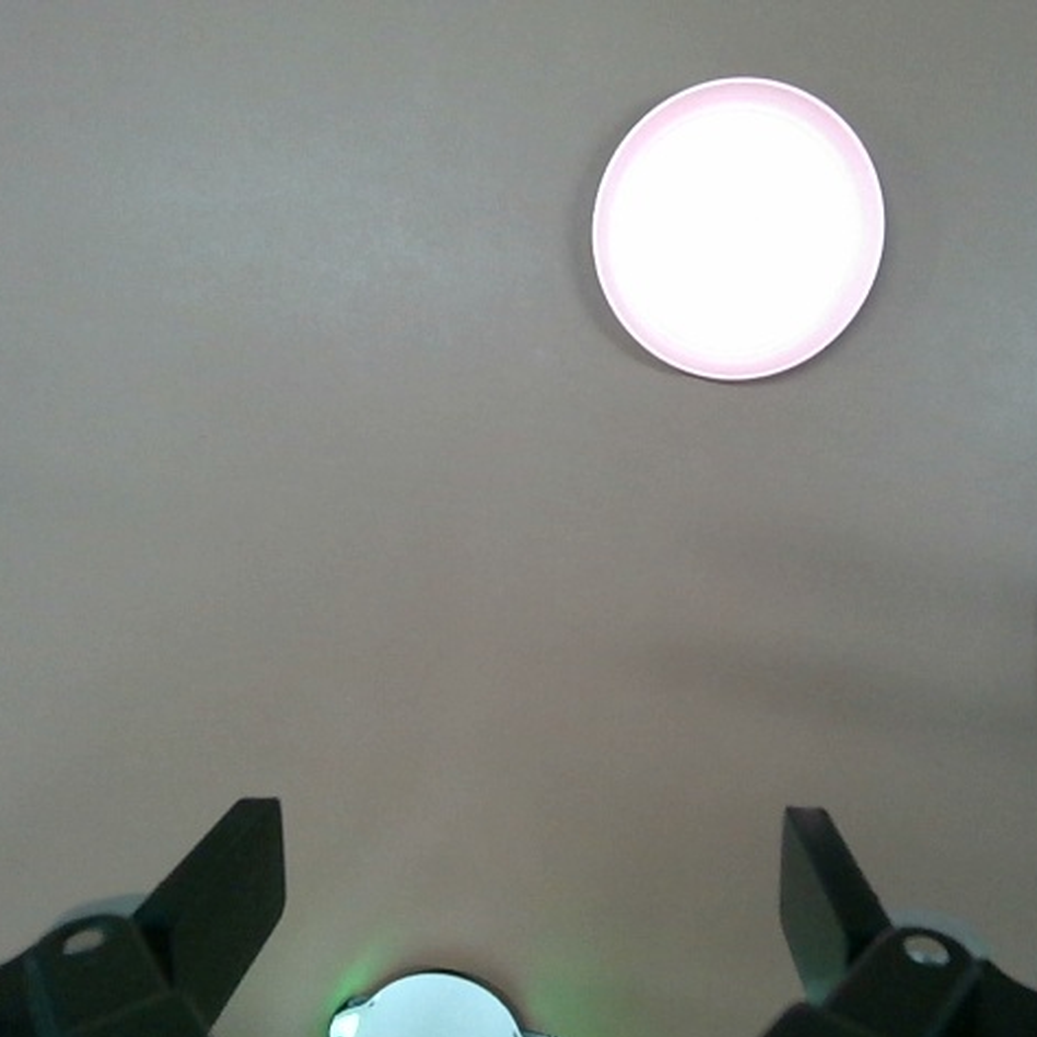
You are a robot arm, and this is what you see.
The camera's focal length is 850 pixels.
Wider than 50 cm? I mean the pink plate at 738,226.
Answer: no
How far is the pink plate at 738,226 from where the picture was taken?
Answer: about 593 mm
